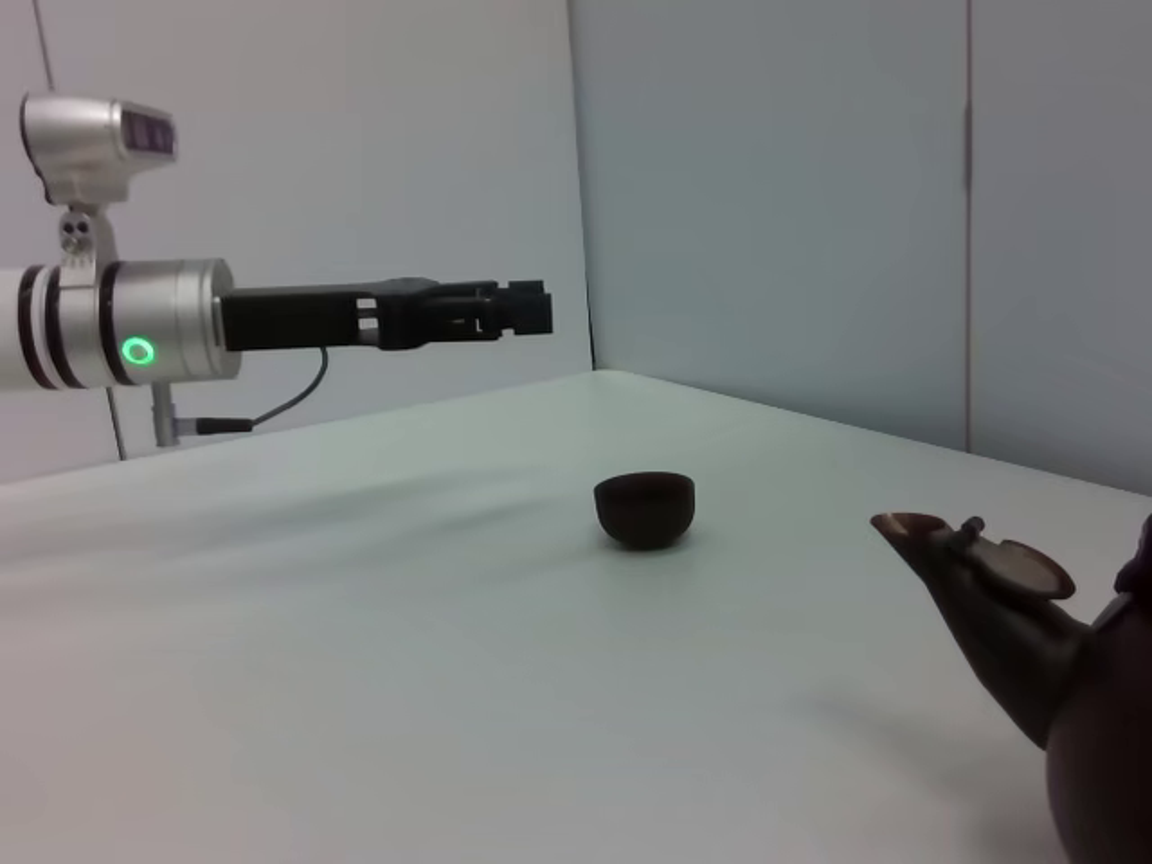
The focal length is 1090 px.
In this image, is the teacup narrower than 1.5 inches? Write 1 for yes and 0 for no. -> 0
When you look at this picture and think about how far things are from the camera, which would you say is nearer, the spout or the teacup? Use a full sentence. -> Between the spout and the teacup, the one that comes first in depth is the spout.
